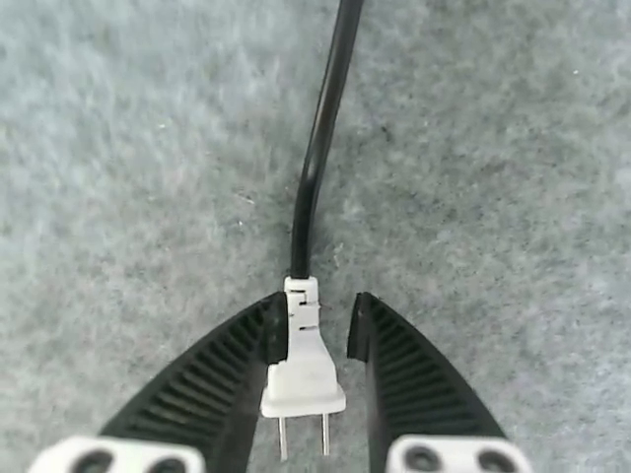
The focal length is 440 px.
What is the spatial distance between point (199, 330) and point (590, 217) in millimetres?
119

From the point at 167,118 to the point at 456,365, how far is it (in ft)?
0.366

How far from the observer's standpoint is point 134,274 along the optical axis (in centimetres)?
12.7

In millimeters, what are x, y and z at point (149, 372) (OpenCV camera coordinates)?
(-53, 41, 134)

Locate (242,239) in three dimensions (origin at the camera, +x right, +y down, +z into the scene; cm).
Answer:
(-2.4, 0.1, 12.6)

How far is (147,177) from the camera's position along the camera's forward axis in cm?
12.1

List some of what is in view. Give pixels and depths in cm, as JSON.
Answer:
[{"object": "white two-prong plug", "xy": [303, 370], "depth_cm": 12.4}]

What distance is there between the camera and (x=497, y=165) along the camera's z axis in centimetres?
12.6

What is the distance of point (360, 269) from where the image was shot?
0.130 m

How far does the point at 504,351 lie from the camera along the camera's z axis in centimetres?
14.0

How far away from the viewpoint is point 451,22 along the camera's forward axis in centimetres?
11.6

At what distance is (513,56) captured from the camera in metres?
0.119

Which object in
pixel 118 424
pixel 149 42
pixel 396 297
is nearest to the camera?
pixel 118 424

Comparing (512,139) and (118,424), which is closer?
(118,424)

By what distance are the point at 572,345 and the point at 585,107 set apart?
7.2 cm

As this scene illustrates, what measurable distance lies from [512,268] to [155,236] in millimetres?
104

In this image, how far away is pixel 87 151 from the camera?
118 millimetres

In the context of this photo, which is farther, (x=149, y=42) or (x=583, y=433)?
(x=583, y=433)
